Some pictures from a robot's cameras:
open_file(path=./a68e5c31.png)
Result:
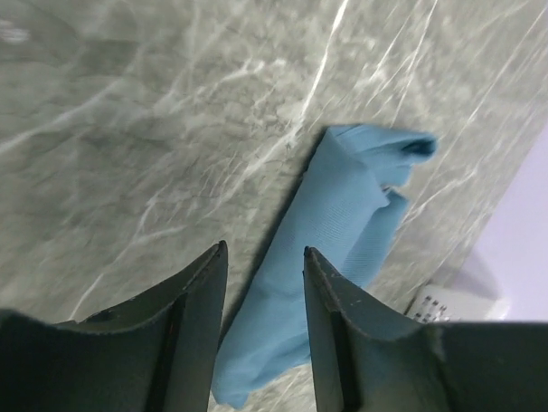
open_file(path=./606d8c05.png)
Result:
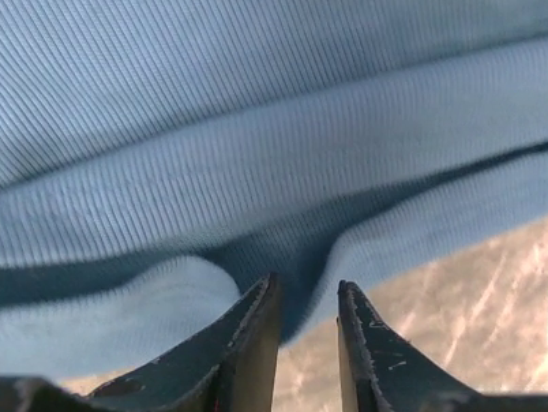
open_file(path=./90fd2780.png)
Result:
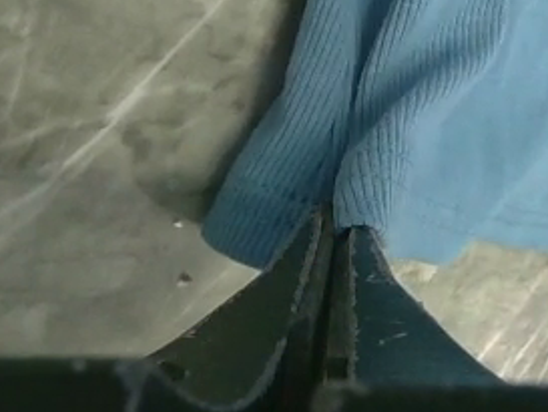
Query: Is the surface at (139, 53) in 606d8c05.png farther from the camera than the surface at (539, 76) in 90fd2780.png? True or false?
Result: false
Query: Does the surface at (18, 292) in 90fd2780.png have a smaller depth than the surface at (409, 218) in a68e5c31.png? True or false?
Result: true
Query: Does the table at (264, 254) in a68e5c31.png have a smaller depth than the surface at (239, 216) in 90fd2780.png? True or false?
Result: false
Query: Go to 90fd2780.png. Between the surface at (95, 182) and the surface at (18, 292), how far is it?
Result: 0.025 m
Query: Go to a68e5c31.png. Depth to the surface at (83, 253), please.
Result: 0.166 m
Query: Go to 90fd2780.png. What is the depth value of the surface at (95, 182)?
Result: 0.157 m
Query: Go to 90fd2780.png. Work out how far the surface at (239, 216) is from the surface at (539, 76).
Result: 0.122 m
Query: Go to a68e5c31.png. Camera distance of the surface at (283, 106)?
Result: 0.210 m
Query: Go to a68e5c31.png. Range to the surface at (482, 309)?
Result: 0.500 m
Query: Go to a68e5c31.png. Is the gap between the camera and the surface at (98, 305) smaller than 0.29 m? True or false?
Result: true
